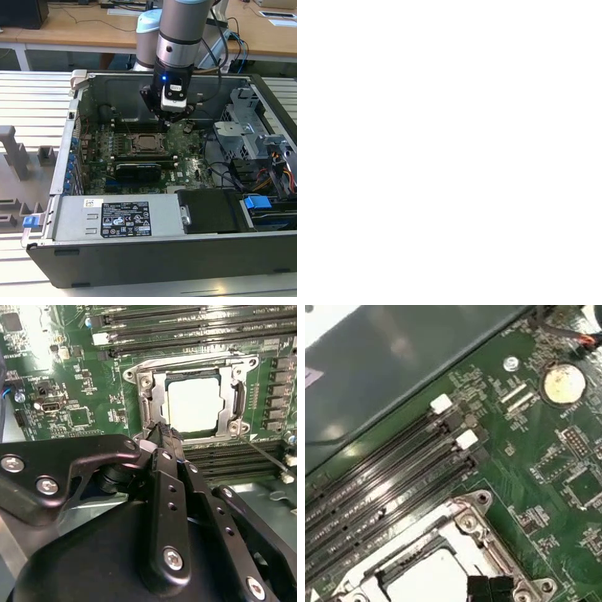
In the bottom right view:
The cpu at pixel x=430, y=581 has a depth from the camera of 206mm.
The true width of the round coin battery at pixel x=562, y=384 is 23mm.
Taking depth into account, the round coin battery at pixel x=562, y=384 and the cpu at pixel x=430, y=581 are 117mm apart.
